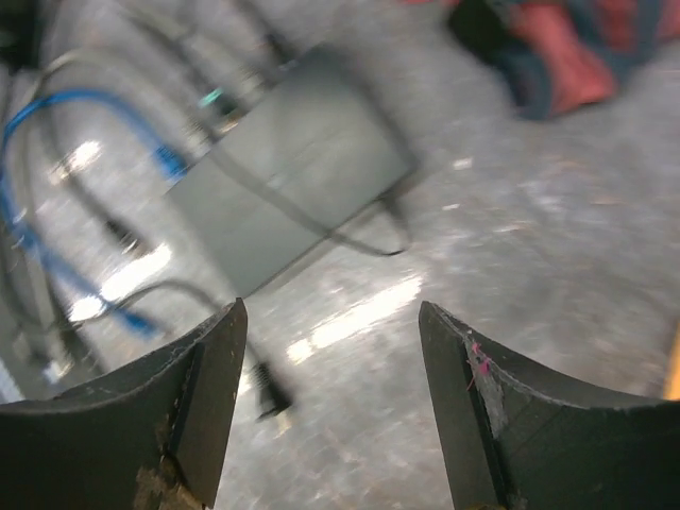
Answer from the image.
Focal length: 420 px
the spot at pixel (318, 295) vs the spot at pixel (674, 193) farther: the spot at pixel (318, 295)
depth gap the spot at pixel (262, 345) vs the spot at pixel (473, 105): 77 millimetres
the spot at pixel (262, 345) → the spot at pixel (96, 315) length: 175 millimetres
